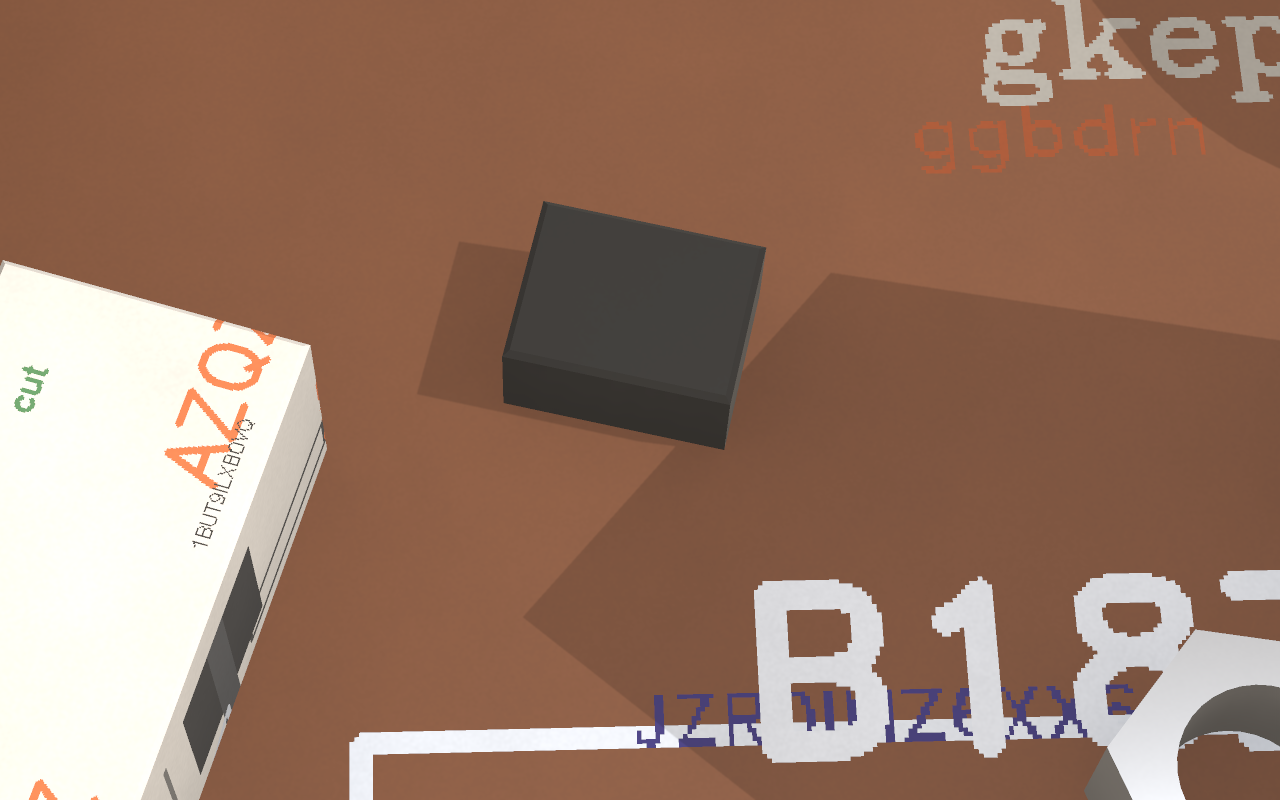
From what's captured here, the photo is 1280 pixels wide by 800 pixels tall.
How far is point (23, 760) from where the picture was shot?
0.401 meters

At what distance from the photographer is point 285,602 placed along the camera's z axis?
1.480 ft

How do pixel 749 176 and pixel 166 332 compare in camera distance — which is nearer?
pixel 166 332

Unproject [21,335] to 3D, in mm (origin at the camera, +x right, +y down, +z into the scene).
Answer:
(-86, -9, 426)

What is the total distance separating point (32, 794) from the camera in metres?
0.399

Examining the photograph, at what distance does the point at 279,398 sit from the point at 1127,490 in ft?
0.428

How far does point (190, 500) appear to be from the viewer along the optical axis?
0.417 meters

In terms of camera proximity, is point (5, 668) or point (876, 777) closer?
point (5, 668)

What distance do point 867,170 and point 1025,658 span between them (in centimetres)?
8.4

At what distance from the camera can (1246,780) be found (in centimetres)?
44.4

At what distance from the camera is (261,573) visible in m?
0.437

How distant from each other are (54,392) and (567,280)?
0.258 feet

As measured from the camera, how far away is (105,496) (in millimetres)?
416

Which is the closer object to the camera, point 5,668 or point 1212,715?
point 5,668

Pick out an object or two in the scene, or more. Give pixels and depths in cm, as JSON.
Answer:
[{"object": "block", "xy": [632, 325], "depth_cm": 45.1}]

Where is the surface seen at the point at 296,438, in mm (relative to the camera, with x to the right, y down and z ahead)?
(-49, 5, 436)

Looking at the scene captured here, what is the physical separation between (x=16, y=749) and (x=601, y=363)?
103 millimetres

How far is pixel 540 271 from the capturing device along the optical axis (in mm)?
454
